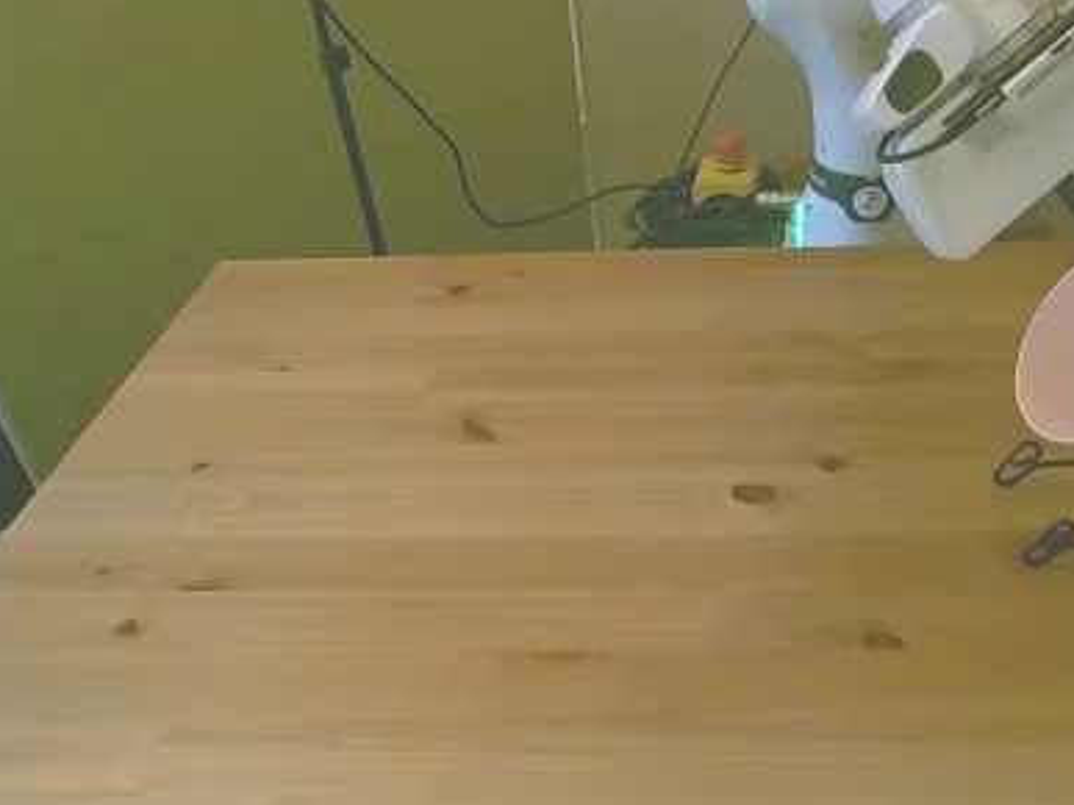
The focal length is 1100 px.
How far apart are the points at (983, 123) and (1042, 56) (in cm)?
4.5
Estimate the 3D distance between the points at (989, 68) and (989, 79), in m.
0.006
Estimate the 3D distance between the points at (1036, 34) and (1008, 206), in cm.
9.0
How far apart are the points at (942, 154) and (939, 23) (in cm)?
6.9
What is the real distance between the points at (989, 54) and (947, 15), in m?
0.03
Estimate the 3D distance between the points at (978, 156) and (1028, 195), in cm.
3.4
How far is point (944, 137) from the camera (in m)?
0.59
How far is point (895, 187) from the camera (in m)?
0.59
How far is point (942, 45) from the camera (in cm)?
56.3
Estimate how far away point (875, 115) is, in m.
0.57
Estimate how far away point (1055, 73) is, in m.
0.59
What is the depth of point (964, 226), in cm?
59.3
